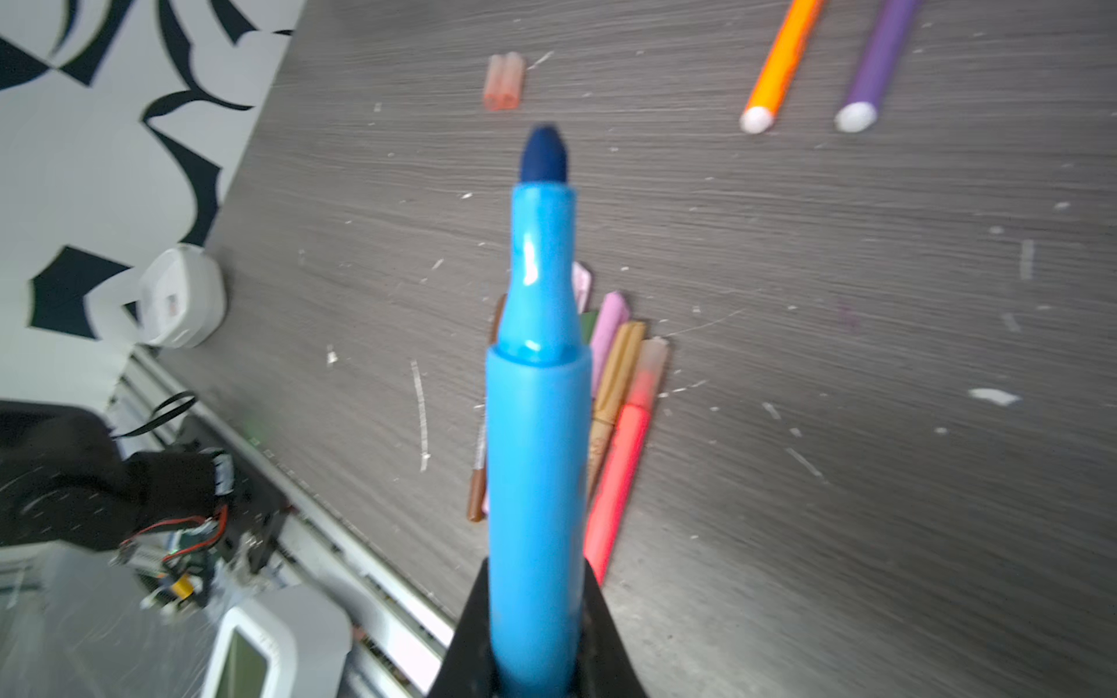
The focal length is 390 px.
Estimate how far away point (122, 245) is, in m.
0.49
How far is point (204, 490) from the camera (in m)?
0.34
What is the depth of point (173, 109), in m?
0.50
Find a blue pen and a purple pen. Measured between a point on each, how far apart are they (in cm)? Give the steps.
Blue pen: at (537, 371), depth ≈ 4.7 cm
Purple pen: at (855, 117), depth ≈ 19.5 cm
Offset across the image ≈ 19.5 cm
Depth offset = 19.5 − 4.7 = 14.8 cm
Total distance = √(offset across the image² + depth offset²) = √(19.5² + 14.8²) = 24.5 cm
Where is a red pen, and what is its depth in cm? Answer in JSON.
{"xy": [634, 420], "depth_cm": 20.8}
